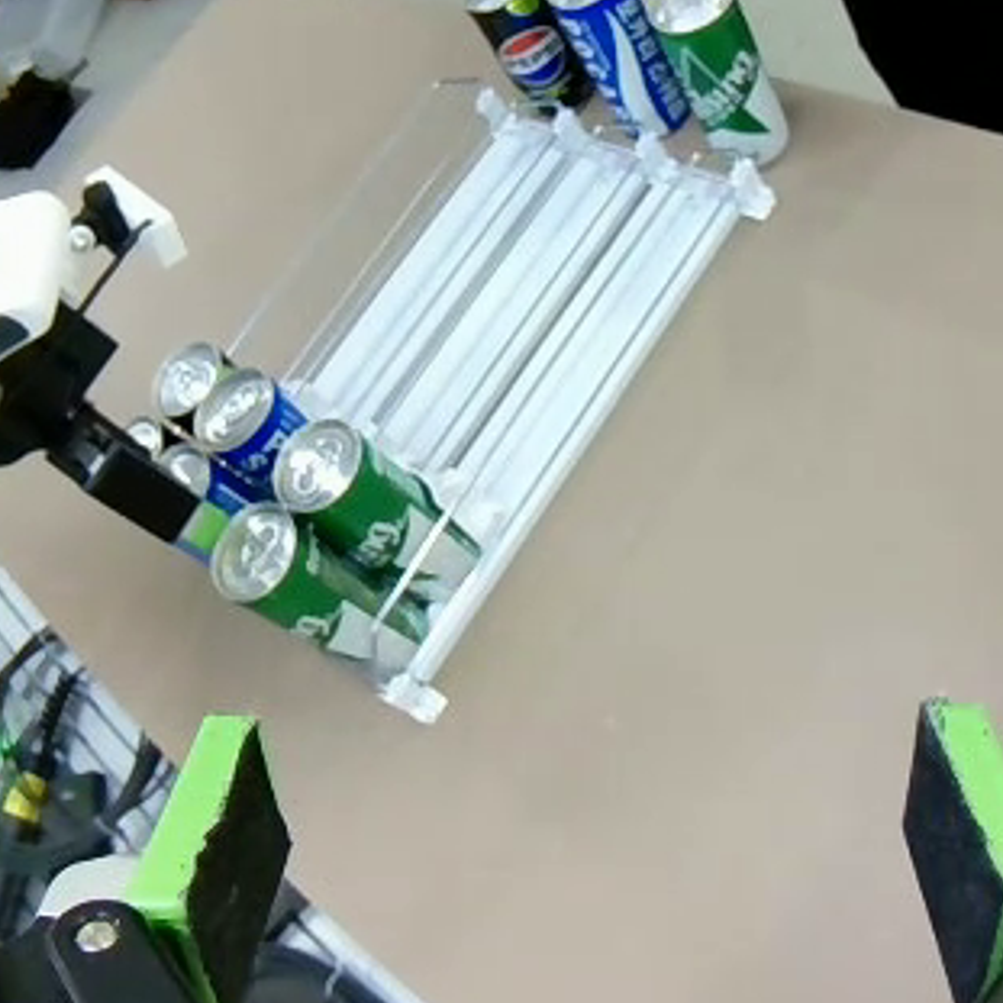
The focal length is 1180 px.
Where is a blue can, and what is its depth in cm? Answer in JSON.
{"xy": [598, 4], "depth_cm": 69.0}
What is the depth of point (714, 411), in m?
0.665
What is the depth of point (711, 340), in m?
0.692
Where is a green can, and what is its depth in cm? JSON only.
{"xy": [369, 504], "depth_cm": 57.4}
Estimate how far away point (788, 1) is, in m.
2.104
